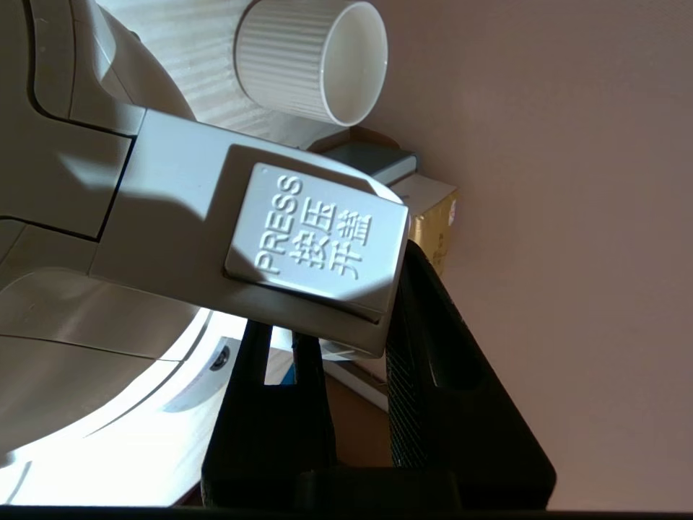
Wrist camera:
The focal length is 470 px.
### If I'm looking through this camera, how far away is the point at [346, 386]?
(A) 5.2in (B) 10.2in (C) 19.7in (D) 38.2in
D

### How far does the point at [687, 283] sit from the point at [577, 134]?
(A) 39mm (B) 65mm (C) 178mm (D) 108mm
C

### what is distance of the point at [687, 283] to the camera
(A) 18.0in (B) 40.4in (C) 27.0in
A

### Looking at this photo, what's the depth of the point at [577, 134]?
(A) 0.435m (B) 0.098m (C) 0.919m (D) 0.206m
A

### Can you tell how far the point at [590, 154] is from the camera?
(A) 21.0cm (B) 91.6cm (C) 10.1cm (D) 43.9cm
D

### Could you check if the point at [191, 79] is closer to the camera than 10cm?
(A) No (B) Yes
A

